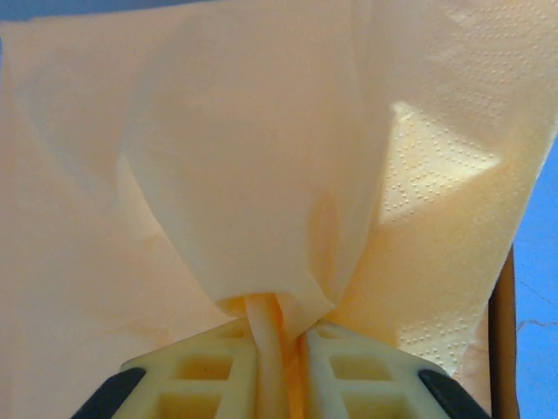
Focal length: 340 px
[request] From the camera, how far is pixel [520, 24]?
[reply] 0.119m.
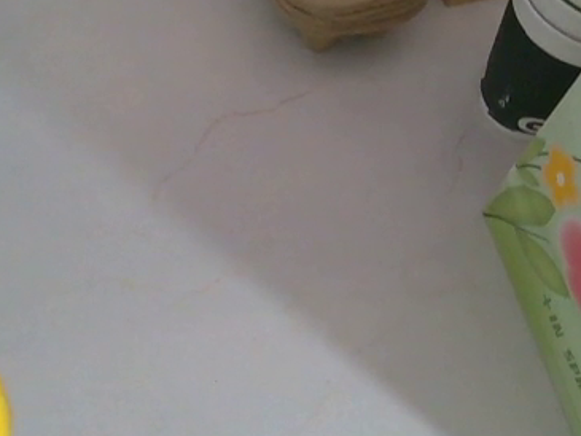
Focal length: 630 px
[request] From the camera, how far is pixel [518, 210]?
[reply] 0.339m.
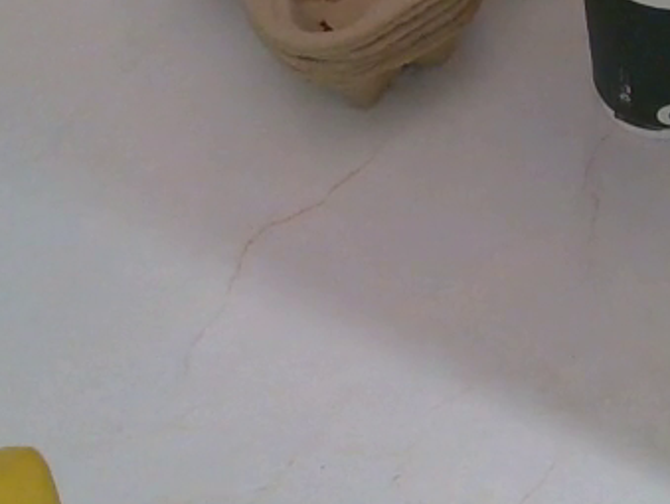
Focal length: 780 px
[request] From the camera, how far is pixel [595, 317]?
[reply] 0.307m.
